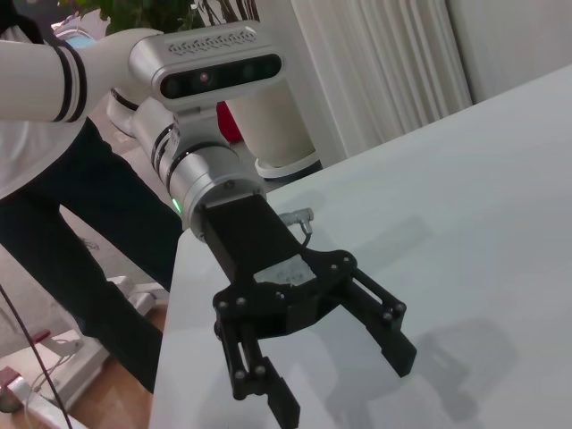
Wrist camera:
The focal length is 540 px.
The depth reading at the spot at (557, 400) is 310 millimeters.
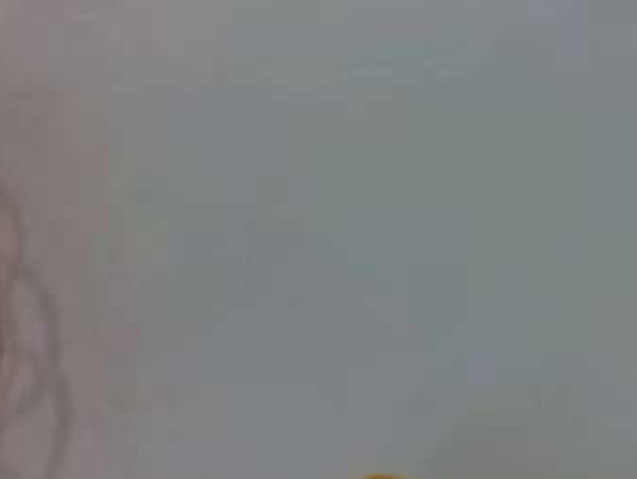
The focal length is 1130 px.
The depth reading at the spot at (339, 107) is 304 millimeters.
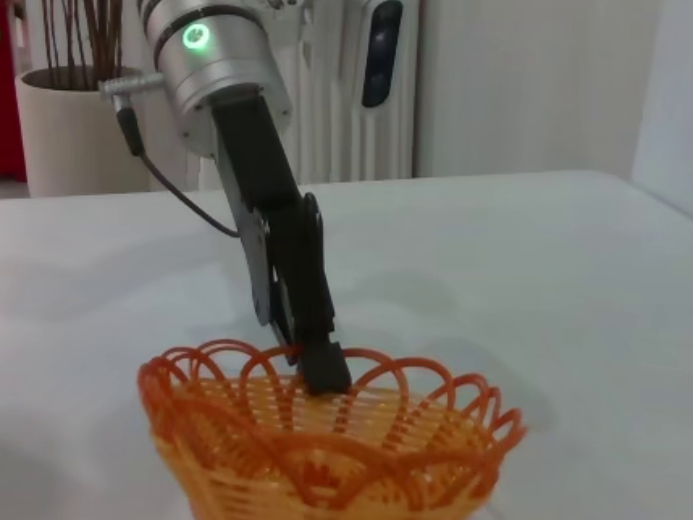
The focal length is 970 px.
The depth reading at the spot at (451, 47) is 1876 millimeters.
